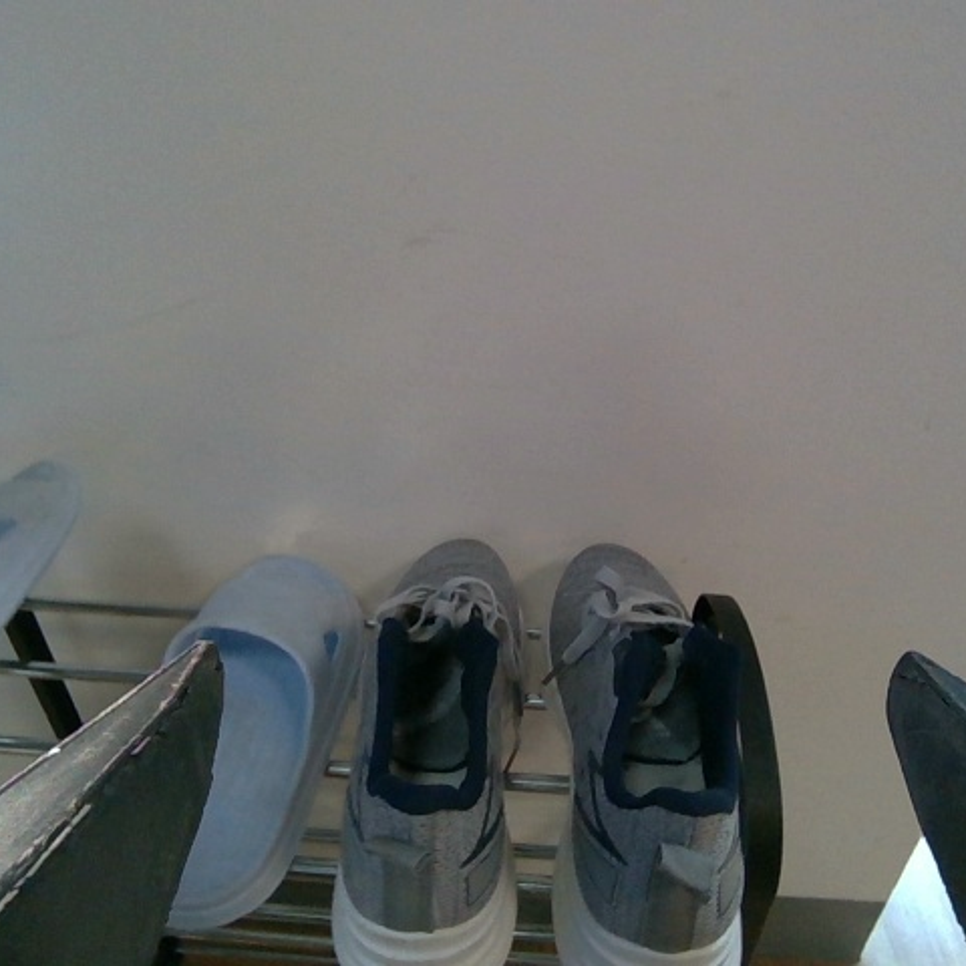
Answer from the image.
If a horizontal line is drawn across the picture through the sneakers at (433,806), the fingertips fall above it.
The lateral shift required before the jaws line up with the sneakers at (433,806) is 1.3 in left.
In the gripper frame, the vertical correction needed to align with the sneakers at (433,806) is 8.0 in down.
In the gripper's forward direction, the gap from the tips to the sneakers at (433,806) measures 5.6 in.
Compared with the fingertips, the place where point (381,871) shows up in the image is lower.
